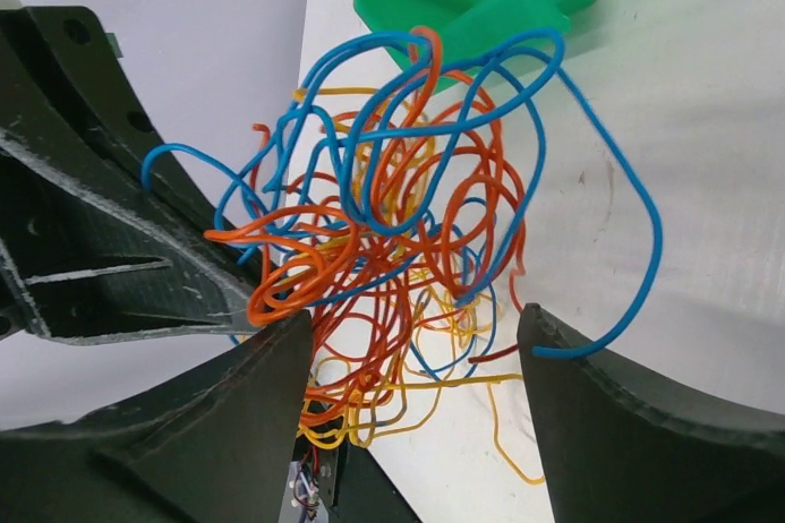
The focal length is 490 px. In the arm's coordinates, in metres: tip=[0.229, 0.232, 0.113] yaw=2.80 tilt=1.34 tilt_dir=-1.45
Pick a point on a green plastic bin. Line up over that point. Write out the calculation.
Green plastic bin: at (477, 10)
Spot straight below the gripper: (632, 312)
Gap right in the image ≈ -0.034 m
Gap up in the image ≈ 0.142 m
Image right, in the arm's axes = (cos(yaw), sin(yaw)) = (cos(2.80), sin(2.80)) = (-0.942, 0.335)
Image up, in the arm's axes = (-sin(yaw), cos(yaw)) = (-0.335, -0.942)
Move = gap right × image right + gap up × image up = -0.034 × (-0.942, 0.335) + 0.142 × (-0.335, -0.942) = (-0.016, -0.145) m
Goal = tip + move = (0.229, 0.232) + (-0.016, -0.145) = (0.213, 0.087) m
Distance to move = √((-0.016)² + (-0.145)²) = 0.146 m
Already lined up (within 0.02 m)? 0.146 ≥ 0.02, so no
